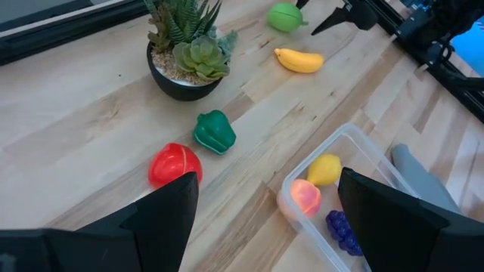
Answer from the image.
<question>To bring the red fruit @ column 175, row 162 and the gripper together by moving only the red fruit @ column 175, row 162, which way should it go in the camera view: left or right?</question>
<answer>right</answer>
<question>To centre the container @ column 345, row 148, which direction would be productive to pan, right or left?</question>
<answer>right</answer>
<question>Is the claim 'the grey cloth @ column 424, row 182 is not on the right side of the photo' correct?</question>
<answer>no</answer>
